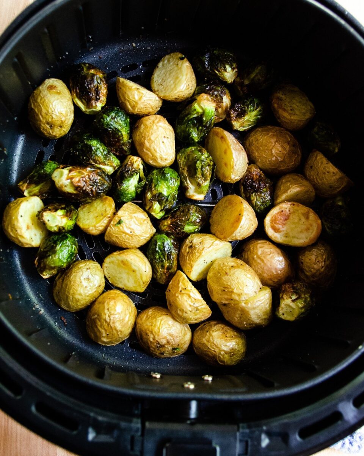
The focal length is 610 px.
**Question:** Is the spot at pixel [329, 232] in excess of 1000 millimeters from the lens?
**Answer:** No.

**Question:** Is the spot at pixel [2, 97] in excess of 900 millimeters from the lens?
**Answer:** No.

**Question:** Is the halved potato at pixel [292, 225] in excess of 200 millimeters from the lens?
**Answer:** Yes.

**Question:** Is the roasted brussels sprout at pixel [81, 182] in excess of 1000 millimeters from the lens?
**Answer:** No.

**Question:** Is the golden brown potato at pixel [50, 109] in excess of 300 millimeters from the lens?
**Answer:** Yes.

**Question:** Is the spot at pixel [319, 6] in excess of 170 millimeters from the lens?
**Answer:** Yes.

